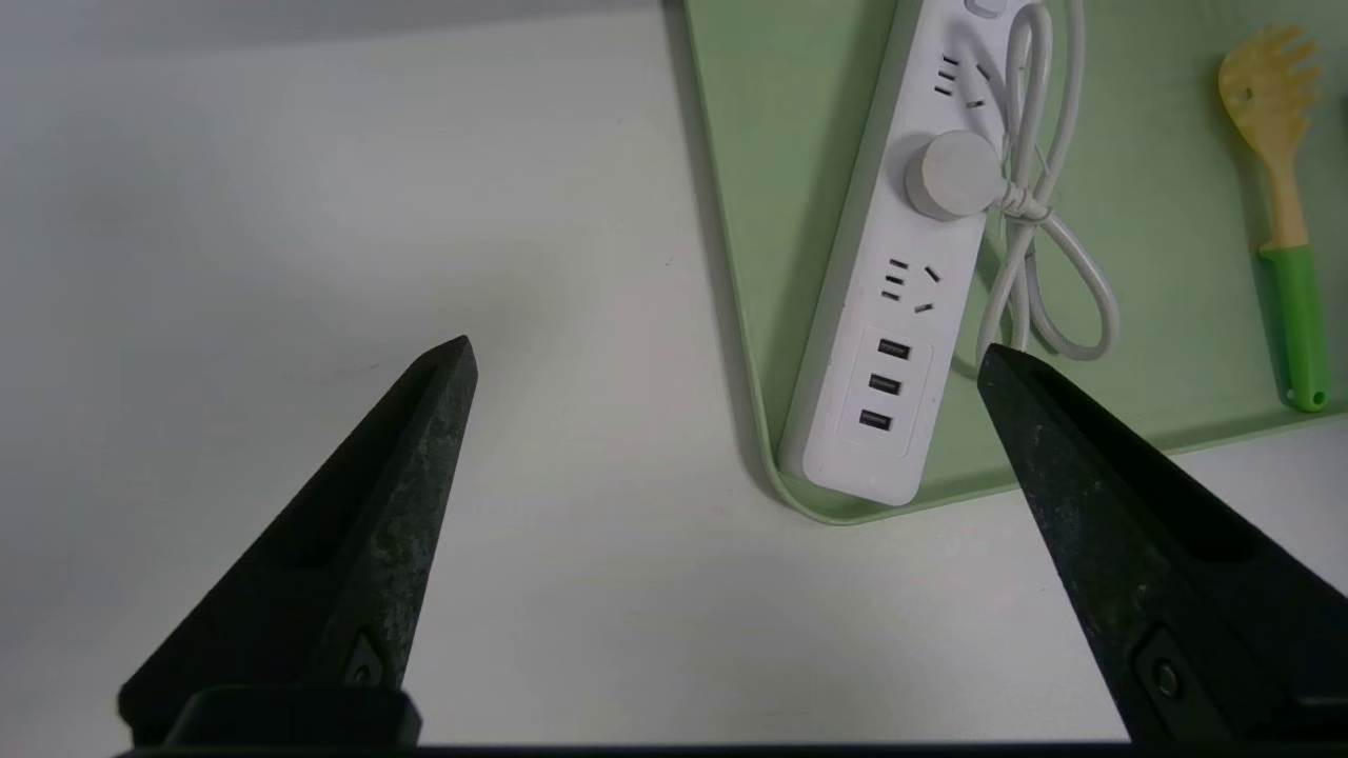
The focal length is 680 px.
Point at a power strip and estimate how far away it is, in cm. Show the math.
Position in the image: (906, 254)
Opposite edges: (839, 221), (976, 257)
Size in pixels = √((976 − 839)² + (257 − 221)²) = 142 px
Actual size ≈ 5.5 cm
Distance from the camera = focal length × actual size ÷ size in pixels = 680 × 5.5 ÷ 142 = 26.3 cm
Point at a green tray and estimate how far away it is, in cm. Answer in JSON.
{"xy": [1158, 201], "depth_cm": 31.2}
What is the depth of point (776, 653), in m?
0.28
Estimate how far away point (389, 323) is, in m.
0.26
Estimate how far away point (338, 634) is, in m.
0.07
